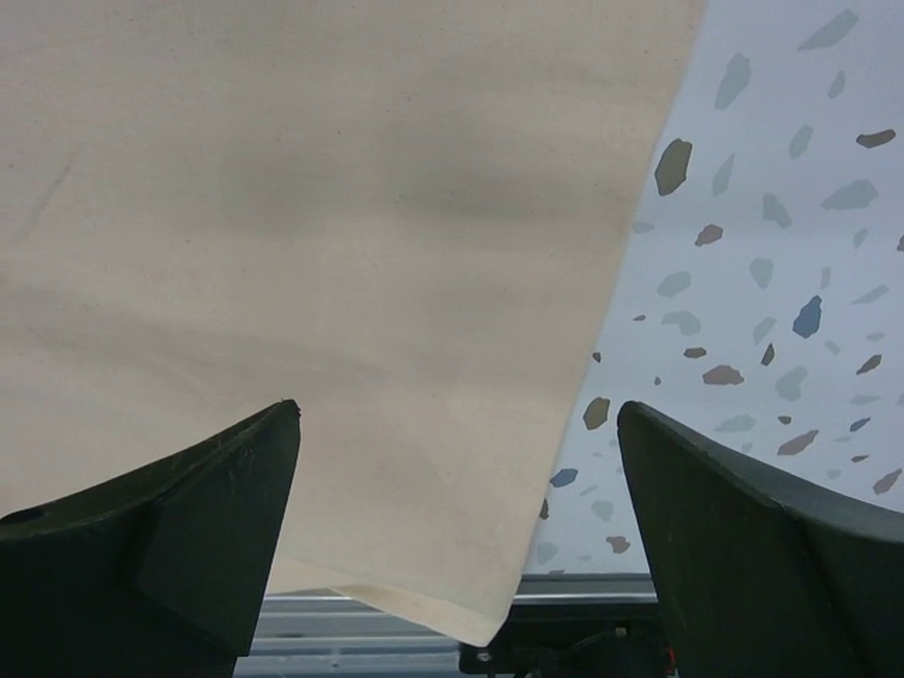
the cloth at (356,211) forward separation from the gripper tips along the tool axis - 8.5 centimetres
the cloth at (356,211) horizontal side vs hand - Left
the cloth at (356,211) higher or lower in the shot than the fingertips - Higher
